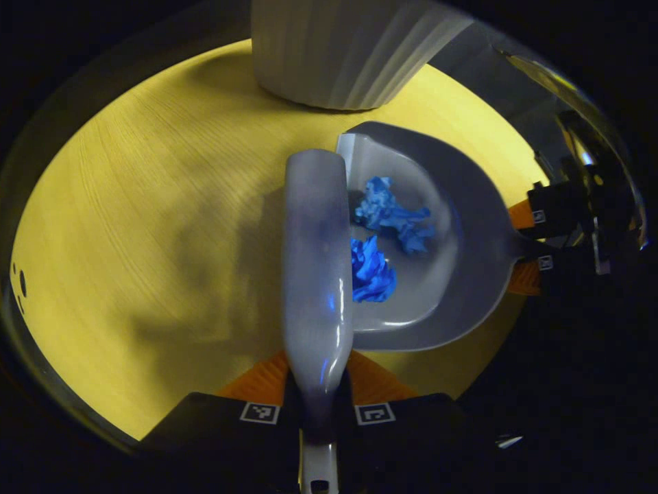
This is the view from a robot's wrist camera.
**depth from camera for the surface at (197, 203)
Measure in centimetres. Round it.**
It's 15 centimetres away.

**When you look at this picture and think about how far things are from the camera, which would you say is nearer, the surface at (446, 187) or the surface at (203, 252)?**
That's the surface at (203, 252).

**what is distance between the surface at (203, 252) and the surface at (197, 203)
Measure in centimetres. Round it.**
~5 centimetres

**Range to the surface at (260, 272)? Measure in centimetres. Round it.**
About 16 centimetres from the camera.

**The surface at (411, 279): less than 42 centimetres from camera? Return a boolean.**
True

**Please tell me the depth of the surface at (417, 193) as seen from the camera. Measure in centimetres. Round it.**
About 19 centimetres.

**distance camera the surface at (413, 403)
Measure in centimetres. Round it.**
Approximately 6 centimetres.

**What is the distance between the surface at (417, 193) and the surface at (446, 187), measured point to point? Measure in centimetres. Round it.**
Somewhere around 4 centimetres.

